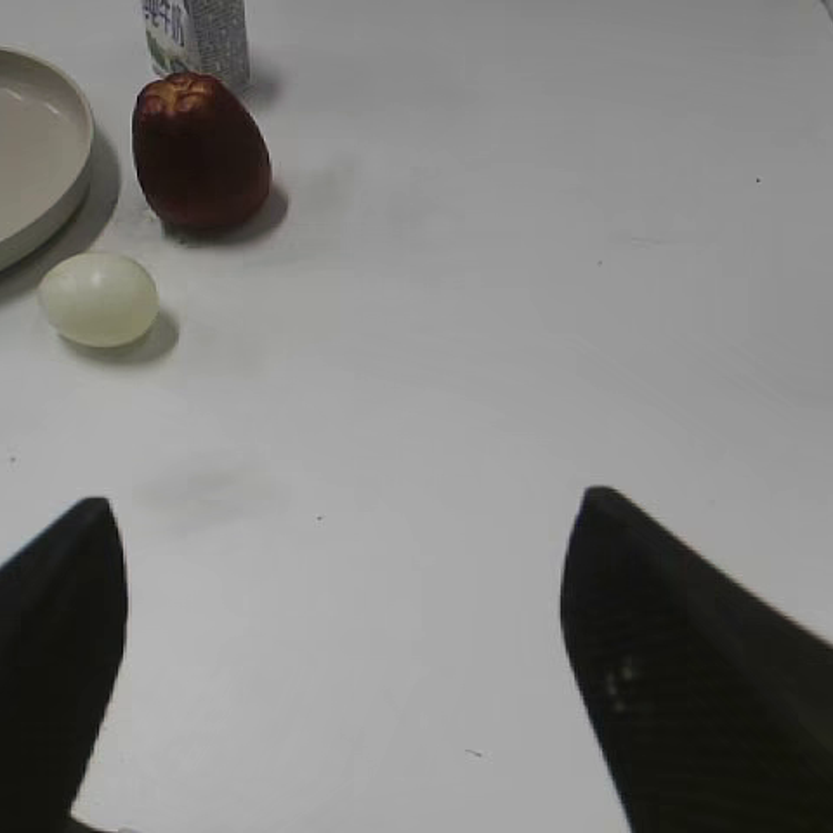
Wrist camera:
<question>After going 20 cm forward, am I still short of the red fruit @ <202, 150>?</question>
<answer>Yes.</answer>
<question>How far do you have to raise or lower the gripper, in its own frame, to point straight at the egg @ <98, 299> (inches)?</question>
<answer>Down by 1.9 in.</answer>
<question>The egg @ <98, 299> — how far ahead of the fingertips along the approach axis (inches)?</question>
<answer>Approx. 10.3 in.</answer>
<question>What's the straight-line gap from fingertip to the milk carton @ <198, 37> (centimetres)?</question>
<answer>Approx. 43.7 cm.</answer>
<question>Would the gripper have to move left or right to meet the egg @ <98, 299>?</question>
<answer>Left.</answer>
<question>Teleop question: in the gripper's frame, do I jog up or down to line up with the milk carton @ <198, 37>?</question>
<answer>Up.</answer>
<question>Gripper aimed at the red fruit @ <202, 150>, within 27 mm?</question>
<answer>No.</answer>
